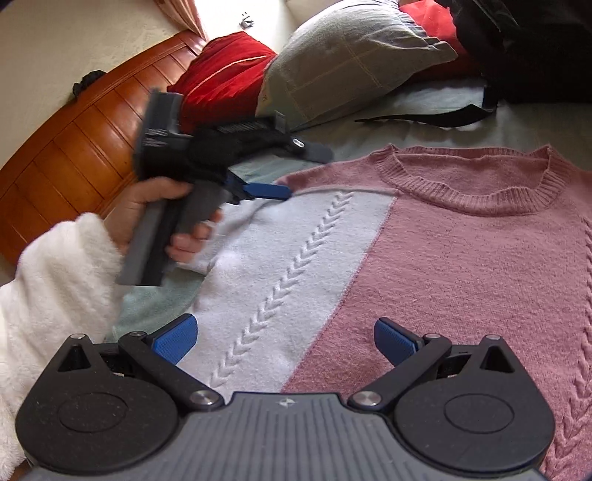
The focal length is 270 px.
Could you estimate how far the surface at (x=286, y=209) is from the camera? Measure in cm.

31.0 cm.

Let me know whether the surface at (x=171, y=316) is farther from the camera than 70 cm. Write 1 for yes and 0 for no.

0

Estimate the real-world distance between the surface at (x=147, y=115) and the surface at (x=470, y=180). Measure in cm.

30.0 cm.

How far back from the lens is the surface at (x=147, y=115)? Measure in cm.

20.2 cm.

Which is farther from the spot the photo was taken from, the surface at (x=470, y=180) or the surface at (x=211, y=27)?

The surface at (x=211, y=27).

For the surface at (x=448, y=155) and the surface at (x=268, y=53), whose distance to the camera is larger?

The surface at (x=268, y=53).

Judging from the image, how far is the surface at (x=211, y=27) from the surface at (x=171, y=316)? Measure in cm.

182.7 cm.

